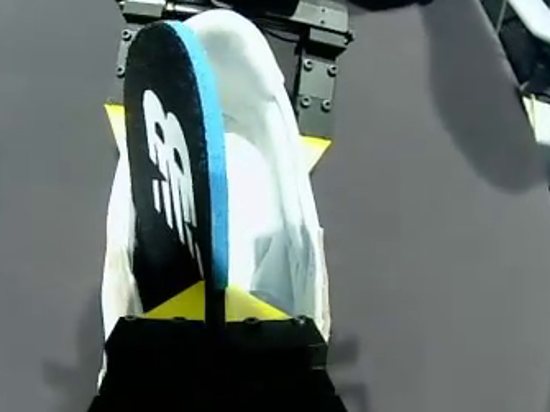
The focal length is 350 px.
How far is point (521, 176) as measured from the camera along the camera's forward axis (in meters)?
0.272

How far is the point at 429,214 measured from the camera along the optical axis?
242 mm

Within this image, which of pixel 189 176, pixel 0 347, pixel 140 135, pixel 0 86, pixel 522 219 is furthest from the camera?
pixel 522 219

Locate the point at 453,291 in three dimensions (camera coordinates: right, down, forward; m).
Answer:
(0.134, 0.067, 0.230)

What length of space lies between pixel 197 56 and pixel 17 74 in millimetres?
227

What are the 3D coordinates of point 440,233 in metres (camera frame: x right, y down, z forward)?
(0.124, 0.024, 0.240)

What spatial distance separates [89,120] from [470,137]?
311 millimetres

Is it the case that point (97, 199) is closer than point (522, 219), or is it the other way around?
point (97, 199)

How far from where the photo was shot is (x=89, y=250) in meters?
0.194

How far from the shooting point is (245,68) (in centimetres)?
13.0

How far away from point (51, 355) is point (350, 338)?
0.188 metres

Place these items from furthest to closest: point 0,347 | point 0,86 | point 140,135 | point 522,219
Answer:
1. point 522,219
2. point 0,86
3. point 0,347
4. point 140,135

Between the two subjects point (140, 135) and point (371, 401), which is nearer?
point (140, 135)

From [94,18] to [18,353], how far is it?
272mm

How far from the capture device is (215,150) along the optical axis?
94 millimetres

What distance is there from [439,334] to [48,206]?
0.928 feet

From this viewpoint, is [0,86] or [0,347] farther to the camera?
[0,86]

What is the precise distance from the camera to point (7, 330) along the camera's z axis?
16.7cm

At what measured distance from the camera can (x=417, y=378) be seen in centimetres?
20.8

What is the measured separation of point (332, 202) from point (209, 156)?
0.150 metres

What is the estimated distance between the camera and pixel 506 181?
0.266 metres

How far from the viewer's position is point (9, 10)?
22.4cm

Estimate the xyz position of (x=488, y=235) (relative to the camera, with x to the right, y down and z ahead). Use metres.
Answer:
(0.176, 0.030, 0.248)
